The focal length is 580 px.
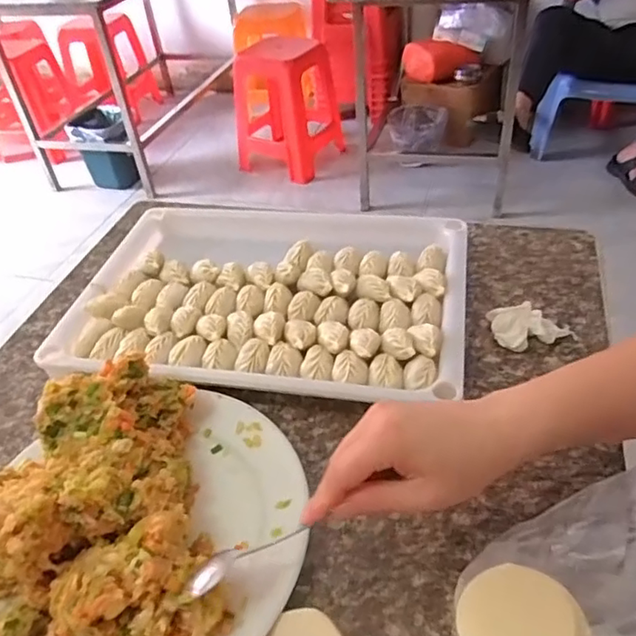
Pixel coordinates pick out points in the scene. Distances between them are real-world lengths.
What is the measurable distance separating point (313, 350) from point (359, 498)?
178 millimetres

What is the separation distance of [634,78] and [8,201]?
2.571 metres

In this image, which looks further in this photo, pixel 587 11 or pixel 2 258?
pixel 2 258

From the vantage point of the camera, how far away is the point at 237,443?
1.533ft

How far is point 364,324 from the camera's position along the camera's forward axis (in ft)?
1.758

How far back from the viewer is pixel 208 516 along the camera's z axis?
0.434 meters

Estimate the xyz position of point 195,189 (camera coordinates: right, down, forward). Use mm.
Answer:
(-531, -557, 2504)

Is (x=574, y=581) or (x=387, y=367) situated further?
(x=387, y=367)

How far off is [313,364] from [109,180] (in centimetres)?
217.4

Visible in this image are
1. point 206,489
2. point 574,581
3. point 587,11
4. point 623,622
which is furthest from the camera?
point 587,11

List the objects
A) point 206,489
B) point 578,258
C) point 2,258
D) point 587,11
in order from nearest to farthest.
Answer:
point 206,489 → point 578,258 → point 587,11 → point 2,258

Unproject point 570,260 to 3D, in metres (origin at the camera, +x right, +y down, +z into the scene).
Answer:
(0.275, -0.062, 0.628)

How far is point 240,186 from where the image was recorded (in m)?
2.552

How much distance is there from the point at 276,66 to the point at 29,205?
122.9cm

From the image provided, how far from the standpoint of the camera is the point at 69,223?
7.361ft

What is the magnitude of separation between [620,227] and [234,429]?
1761 millimetres

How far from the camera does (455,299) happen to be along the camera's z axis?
1.754 feet

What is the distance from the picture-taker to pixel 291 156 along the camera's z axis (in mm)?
2320

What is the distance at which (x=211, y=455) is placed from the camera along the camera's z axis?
46.8 centimetres

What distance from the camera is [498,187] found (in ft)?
7.030

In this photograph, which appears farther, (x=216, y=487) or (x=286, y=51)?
(x=286, y=51)

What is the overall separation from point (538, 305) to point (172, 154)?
6.951 feet

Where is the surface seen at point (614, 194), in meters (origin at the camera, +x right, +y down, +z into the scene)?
(1.032, -0.428, 2.005)
